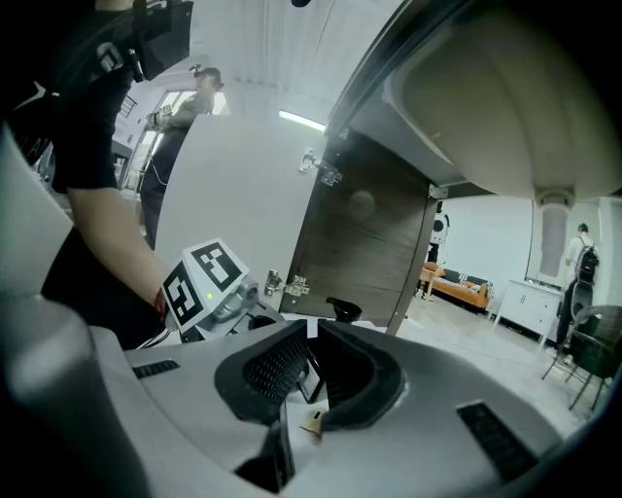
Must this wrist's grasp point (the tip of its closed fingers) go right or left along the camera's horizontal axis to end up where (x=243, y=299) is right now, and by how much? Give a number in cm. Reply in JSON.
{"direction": "left", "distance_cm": 7.4}

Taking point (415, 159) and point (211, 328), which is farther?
point (415, 159)

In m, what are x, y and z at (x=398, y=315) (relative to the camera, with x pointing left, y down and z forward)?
(-0.314, 0.241, 0.455)

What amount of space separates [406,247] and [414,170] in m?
0.259

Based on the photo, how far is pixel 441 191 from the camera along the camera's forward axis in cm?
40.2

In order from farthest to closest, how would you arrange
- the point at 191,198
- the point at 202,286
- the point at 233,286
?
the point at 191,198 > the point at 233,286 > the point at 202,286

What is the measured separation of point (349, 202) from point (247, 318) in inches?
13.12

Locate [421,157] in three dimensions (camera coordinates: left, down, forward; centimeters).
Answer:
(-32.6, -27.2, 33.3)

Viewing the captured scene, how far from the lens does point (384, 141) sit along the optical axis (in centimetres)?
33.9

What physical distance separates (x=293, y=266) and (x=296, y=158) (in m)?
0.252

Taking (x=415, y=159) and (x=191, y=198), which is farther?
(x=415, y=159)

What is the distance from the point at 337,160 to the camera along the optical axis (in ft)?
1.104

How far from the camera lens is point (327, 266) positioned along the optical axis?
1.217ft

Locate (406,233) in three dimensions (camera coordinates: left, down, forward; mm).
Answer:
(-301, -46, 415)

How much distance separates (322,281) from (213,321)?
28.1 cm

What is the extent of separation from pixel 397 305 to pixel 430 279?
4.734 feet

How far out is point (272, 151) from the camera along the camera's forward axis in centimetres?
28.7

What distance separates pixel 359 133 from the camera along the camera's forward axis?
33.8 centimetres

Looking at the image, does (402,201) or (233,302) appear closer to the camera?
(233,302)

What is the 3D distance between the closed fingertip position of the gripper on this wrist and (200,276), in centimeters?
10.2

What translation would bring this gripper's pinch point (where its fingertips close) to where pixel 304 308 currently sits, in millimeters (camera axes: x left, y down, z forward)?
(11, 108, 267)

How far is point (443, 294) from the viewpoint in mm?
2376

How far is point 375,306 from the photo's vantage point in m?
0.428

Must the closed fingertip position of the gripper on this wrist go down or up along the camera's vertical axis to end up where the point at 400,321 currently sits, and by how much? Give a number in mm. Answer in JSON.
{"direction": "down", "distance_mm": 217}

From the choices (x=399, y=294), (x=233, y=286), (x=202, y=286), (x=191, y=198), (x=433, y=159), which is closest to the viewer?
(x=202, y=286)

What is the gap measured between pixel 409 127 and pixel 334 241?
0.343 m

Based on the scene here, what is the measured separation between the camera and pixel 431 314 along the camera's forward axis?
1279 millimetres
